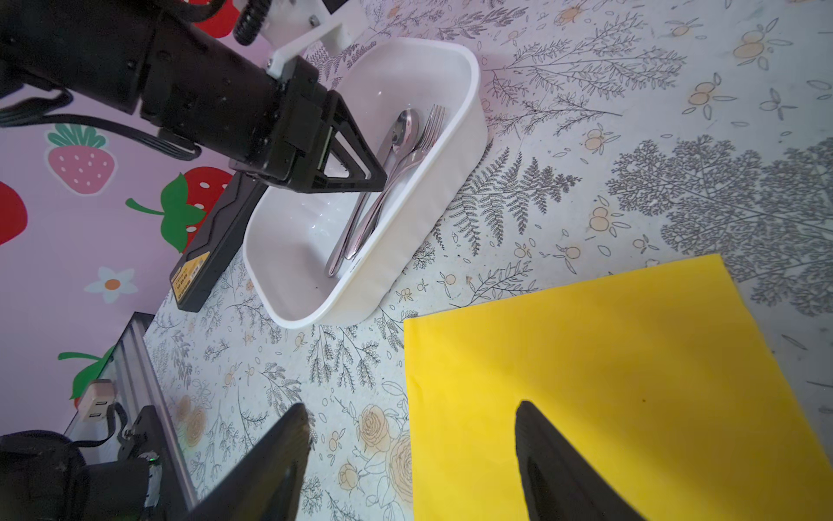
- Looking at the image, is the fork at (435, 118) situated on the gripper's left or right?
(A) left
(B) right
- B
- What distance separates the fork at (435, 118) from the camera?
(A) 0.61 metres
(B) 0.30 metres
- B
- What is the fingertip distance to the spoon at (406, 138)?
(A) 0.13 metres
(B) 0.06 metres
(C) 0.55 metres
(D) 0.27 metres
- D
- What would it take, sideways and vertically, for the arm to point at the white tray at (414, 73)?
(A) 0.01 metres right, then 0.11 metres up
(B) 0.01 metres right, then 0.11 metres down
- A
- Distance from the jaw tips to the white tray at (414, 73) along the approach axis?
(A) 0.15 metres
(B) 0.27 metres
- B
- How far up or down in the gripper frame must the TCP shift to be aligned with the fork at (435, 118)?
(A) 0.07 metres up
(B) 0.07 metres down
- A
